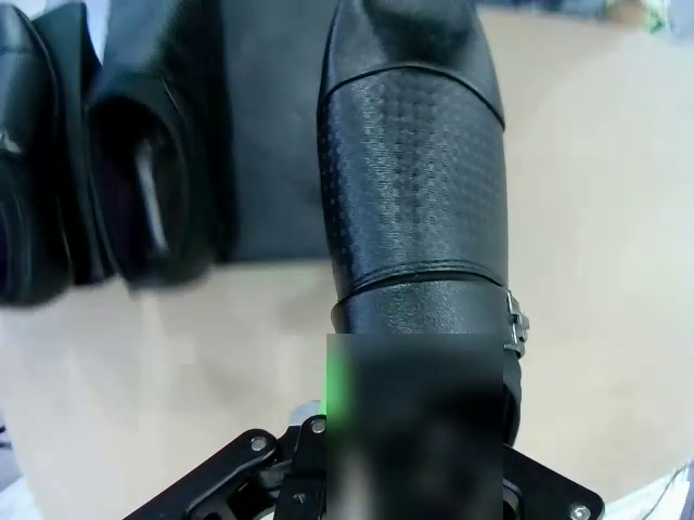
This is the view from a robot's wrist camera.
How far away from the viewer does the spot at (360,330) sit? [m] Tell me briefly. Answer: Estimated at 0.113 m.
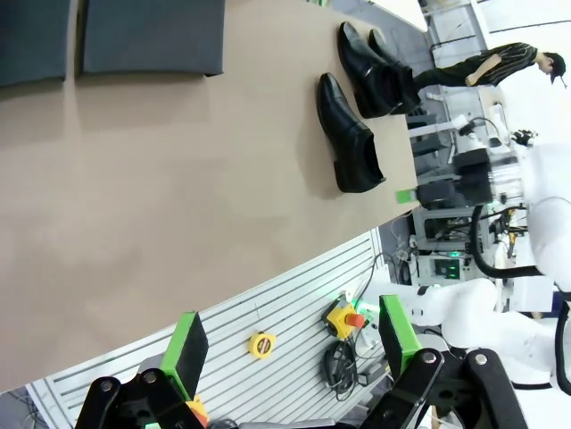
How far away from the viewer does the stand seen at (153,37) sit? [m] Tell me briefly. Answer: Estimated at 0.367 m.
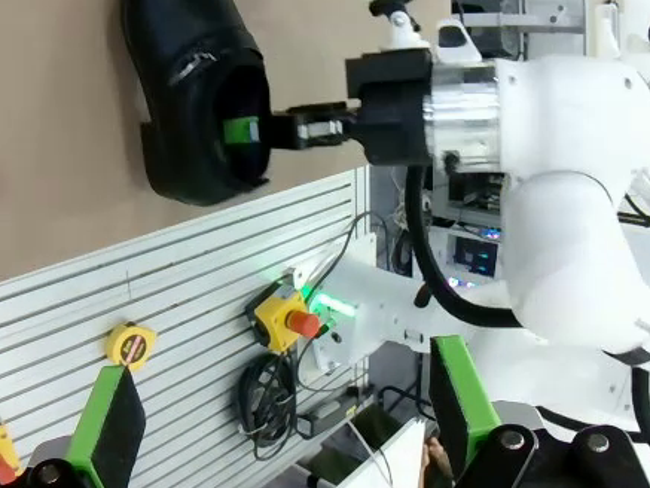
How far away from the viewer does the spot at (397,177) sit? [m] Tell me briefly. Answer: Estimated at 2.700 m.
